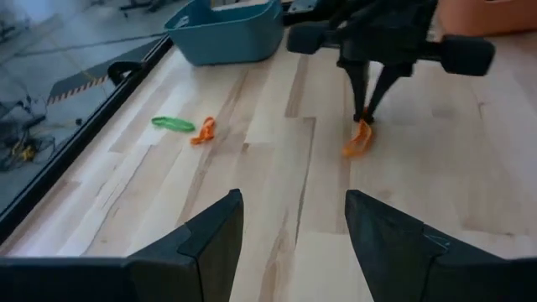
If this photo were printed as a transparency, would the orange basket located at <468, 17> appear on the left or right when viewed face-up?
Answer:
right
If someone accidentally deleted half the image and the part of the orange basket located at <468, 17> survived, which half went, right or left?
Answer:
left
